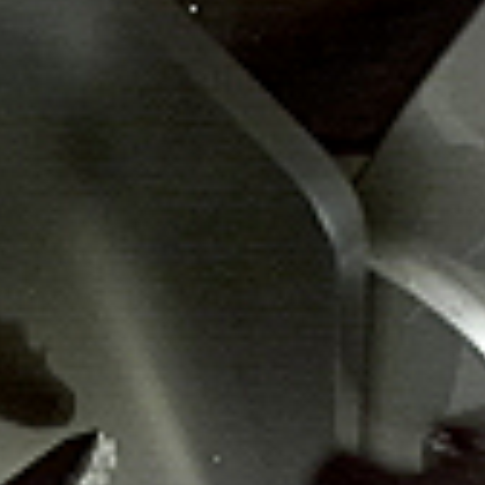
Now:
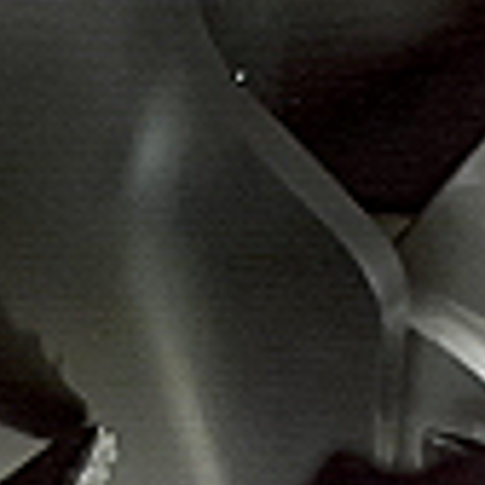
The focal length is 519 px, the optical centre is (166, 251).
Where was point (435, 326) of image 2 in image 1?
[399, 267]
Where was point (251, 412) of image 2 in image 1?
[207, 375]
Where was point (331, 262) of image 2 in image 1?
[281, 201]
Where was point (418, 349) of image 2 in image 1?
[379, 295]
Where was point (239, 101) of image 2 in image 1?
[174, 22]
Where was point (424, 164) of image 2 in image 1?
[392, 100]
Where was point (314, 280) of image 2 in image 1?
[263, 223]
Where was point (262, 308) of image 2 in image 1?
[210, 260]
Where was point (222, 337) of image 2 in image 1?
[169, 294]
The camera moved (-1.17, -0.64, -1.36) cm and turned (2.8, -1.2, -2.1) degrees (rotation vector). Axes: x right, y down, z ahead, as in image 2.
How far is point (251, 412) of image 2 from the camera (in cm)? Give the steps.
Same point in image 1: (207, 375)
Lens distortion: small
Without the rotation = (207, 375) rotated by (-2.8, 1.2, 2.1) degrees = (213, 404)
Disparity in x = 213 - 251 = -38 px
Pixels from centre = 213 - 166 = 47 px
Depth = (focal length * move right - pixels from centre * move ahead) / disparity = (519 * (-1.17) - 47 * (-1.36)) / (-38) = (-607.23 - (-63.92)) / (-38) = -543.31 / (-38) = 14.3 cm
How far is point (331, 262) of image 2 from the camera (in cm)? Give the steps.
Same point in image 1: (281, 201)
Lens distortion: small
Without the rotation = (281, 201) rotated by (-2.8, 1.2, 2.1) degrees = (293, 231)
Disparity in x = 293 - 331 = -38 px
Pixels from centre = 293 - 166 = 127 px
Depth = (focal length * move right - pixels from centre * move ahead) / disparity = (519 * (-1.17) - 127 * (-1.36)) / (-38) = (-607.23 - (-172.72)) / (-38) = -434.51 / (-38) = 11.4 cm
